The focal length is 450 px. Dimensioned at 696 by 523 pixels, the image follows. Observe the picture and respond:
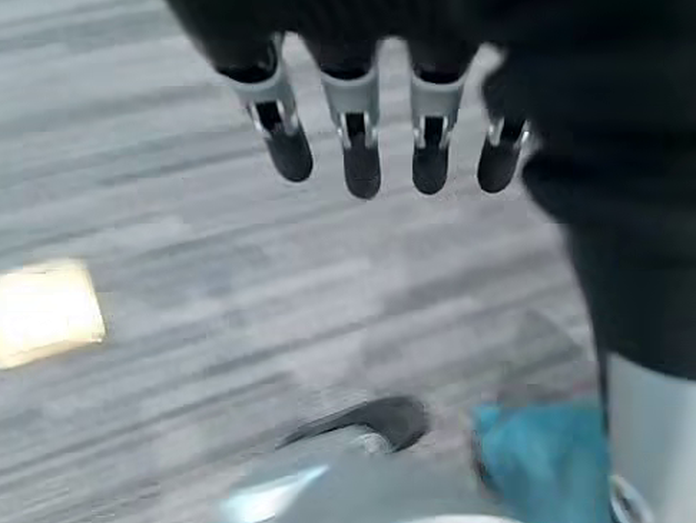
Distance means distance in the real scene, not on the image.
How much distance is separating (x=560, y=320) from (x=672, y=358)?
565 millimetres

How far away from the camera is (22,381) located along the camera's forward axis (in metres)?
0.516

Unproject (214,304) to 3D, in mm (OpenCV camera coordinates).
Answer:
(-159, 54, 559)

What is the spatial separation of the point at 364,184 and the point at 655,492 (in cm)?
14.8

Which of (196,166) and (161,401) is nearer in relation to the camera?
(161,401)

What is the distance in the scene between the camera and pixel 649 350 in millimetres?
60

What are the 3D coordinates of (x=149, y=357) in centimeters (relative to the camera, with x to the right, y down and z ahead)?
(-22.4, 11.2, 53.2)

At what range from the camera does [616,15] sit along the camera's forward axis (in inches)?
1.82

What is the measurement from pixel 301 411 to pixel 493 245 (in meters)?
0.333

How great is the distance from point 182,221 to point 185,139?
0.114 m

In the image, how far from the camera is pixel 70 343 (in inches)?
21.05

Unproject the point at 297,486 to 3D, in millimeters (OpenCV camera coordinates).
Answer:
(-29, 126, 242)

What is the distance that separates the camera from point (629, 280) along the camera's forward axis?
0.058m

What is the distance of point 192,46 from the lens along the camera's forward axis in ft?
2.233

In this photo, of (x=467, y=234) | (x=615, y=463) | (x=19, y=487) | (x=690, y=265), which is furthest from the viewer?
(x=467, y=234)

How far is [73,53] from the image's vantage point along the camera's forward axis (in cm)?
67.0

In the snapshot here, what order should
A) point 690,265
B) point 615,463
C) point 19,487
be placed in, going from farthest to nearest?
point 19,487, point 615,463, point 690,265

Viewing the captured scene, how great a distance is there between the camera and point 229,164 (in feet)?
2.054

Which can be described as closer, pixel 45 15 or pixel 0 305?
pixel 0 305

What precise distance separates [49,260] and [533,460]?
604mm

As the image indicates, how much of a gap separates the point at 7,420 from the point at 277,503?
40.9cm

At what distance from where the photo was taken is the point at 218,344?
542mm

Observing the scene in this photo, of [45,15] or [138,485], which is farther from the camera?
[45,15]
